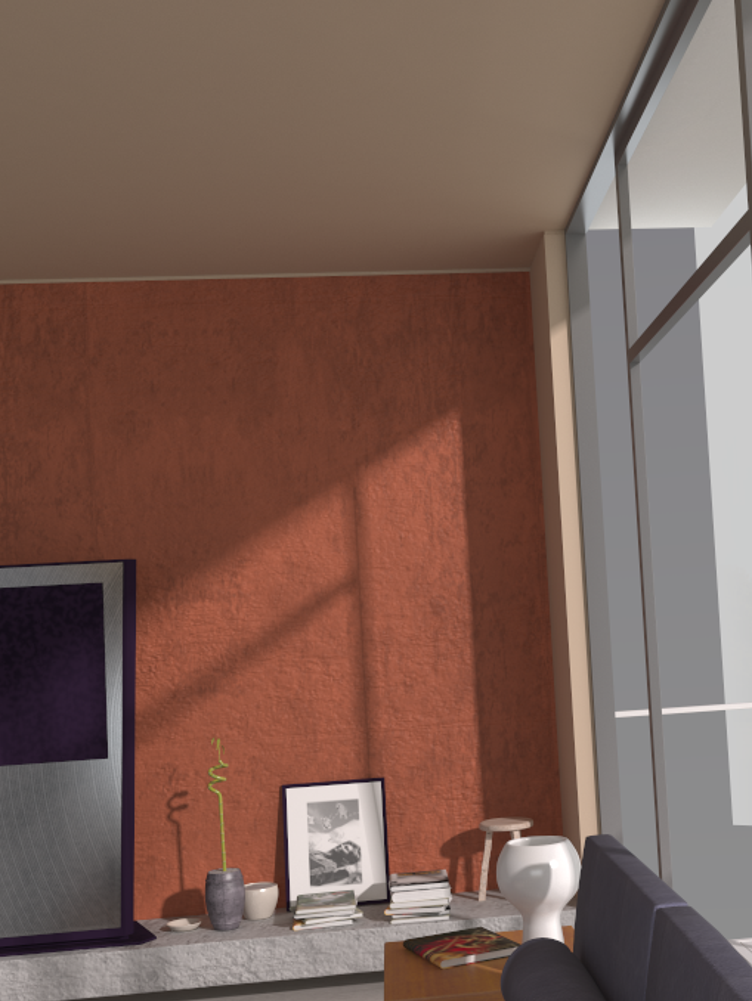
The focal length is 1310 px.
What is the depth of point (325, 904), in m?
5.57
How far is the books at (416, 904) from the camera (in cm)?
558.8
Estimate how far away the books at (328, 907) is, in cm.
557.6
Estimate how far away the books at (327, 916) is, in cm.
558.9
